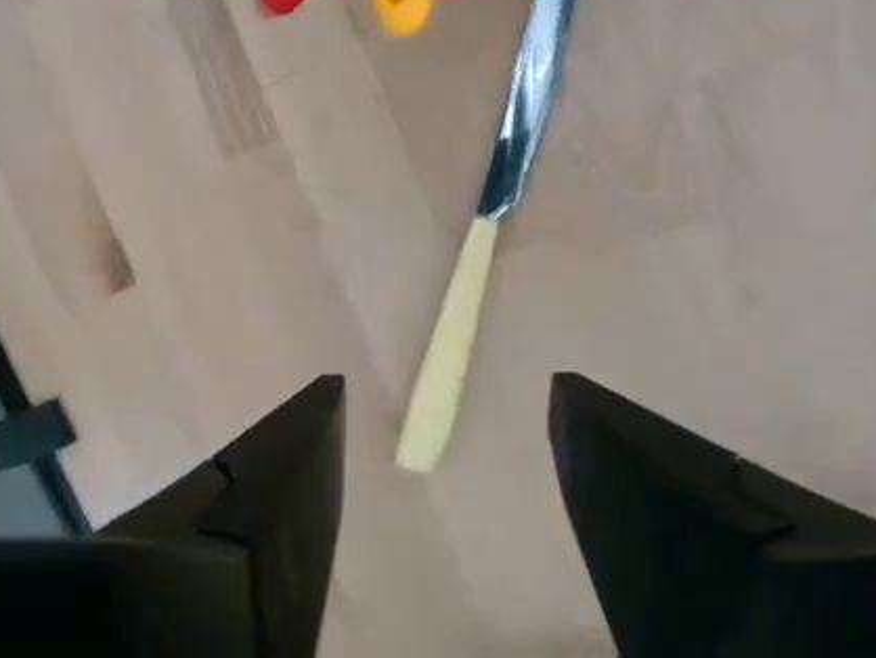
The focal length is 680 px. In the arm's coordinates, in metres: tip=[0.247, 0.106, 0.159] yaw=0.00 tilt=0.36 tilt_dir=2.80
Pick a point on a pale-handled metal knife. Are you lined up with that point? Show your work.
Pale-handled metal knife: pixel (537, 70)
Where the gripper would land: (549, 236)
Error right in the image ≈ -0.008 m
Error up in the image ≈ 0.061 m
Image right, in the arm's axes = (cos(yaw), sin(yaw)) = (cos(0.00), sin(0.00)) = (1.000, 0.000)
Image up, in the arm's axes = (-sin(yaw), cos(yaw)) = (0.000, 1.000)
Move = error right · image right + error up · image up = -0.008 · (1.000, 0.000) + 0.061 · (0.000, 1.000) = (-0.008, 0.061) m
New position = tip + move = (0.247, 0.106) + (-0.008, 0.061) = (0.239, 0.167) m
Length of the move = √((-0.008)² + 0.061²) = 0.062 m
Lined up (within 0.02 m)? 0.062 ≥ 0.02, so no
